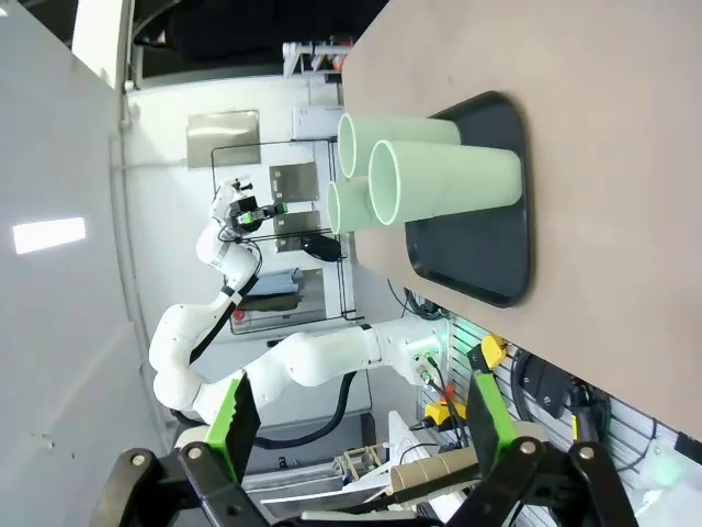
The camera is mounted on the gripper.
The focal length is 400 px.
Quick one: how much further out is the point at (108,26) than the point at (242,459) in m?
2.93 m
If I'm looking through this camera, how far away is the point at (226,81) in m?
3.90 m
Estimate depth: the point at (303,206). [m]
4.22 m
Tell me: the point at (672,453) or the point at (45,369), which is nearer the camera?
The point at (672,453)
Quick one: depth of the point at (185,90) in m?
3.81 m
How far off is the point at (108,26) from the point at (226,81) in m?
1.55 m
